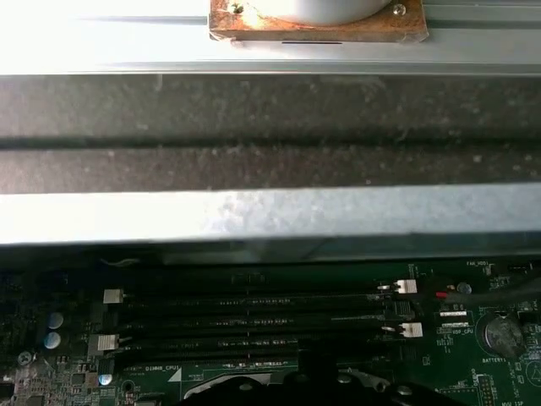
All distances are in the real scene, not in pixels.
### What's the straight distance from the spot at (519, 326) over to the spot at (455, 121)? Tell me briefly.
About 0.190 m apart.

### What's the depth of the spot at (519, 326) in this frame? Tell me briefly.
About 0.174 m.

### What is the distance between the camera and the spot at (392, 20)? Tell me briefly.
Approximately 0.242 m.

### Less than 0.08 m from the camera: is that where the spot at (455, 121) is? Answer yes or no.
Yes

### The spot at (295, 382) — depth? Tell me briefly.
The depth is 0.163 m.

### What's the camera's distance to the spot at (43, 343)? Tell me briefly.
Depth: 0.164 m.

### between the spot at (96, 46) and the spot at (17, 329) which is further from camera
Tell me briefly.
The spot at (96, 46) is farther.

